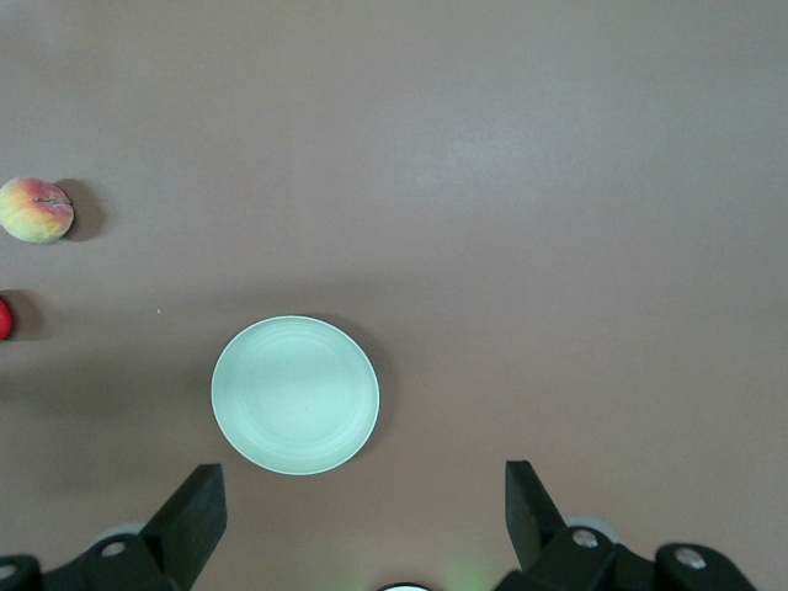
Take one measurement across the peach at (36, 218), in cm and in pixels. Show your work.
Actual span ≈ 7.6 cm
Edges: (36, 179), (36, 243)
Span in pixels = 243 - 179 = 64 px
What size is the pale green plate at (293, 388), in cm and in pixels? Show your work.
Actual span ≈ 22.3 cm
Edges: (212, 395), (378, 395)
Span in pixels = 378 - 212 = 166 px
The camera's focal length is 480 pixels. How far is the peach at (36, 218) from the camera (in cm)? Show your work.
Distance = focal length · actual span / span in pixels = 480 · 7.6 / 64 = 57.0 cm
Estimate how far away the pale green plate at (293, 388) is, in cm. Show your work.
Distance = focal length · actual span / span in pixels = 480 · 22.3 / 166 = 64.5 cm
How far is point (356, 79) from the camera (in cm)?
58.1
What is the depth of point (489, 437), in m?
0.664
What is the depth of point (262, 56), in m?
0.577
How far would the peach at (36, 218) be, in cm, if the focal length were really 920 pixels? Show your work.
Distance = focal length · actual span / span in pixels = 920 · 7.6 / 64 = 109.2 cm
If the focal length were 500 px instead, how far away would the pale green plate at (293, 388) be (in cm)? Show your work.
Distance = focal length · actual span / span in pixels = 500 · 22.3 / 166 = 67.2 cm
